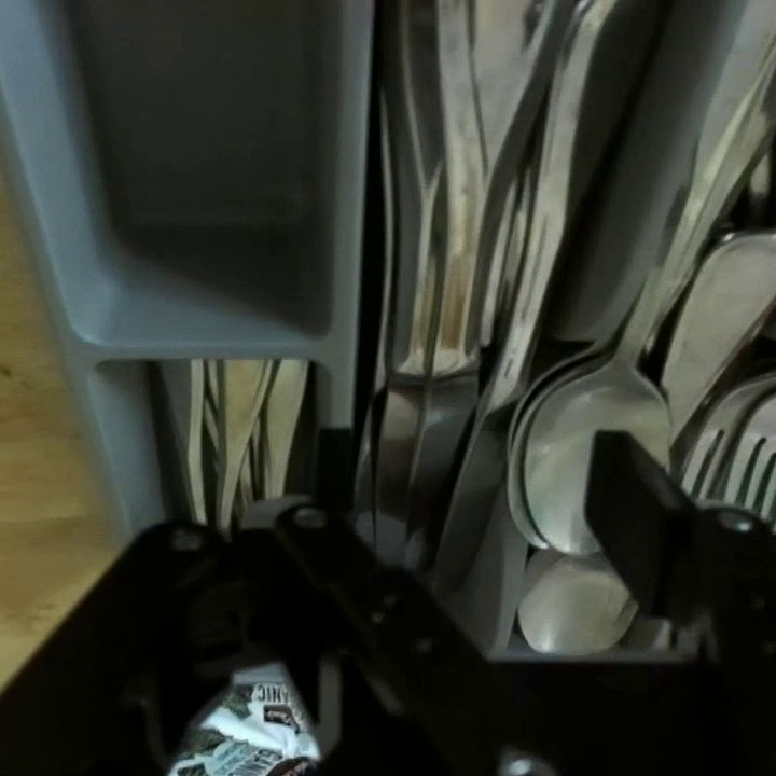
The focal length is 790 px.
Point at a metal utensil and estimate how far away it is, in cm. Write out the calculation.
Pixel: (748, 267)
Edge pixels: (665, 396), (772, 232)
Span in pixels = √((772 - 665)² + (396 - 232)²) = 196 px
Real span ≈ 5.3 cm
Depth = focal length × real span / span in pixels = 790 × 5.3 / 196 = 21.4 cm
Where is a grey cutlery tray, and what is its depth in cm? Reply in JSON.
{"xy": [174, 109], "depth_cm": 18.7}
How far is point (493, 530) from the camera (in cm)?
25.4
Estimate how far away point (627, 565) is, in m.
0.15
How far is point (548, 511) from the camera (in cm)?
23.8
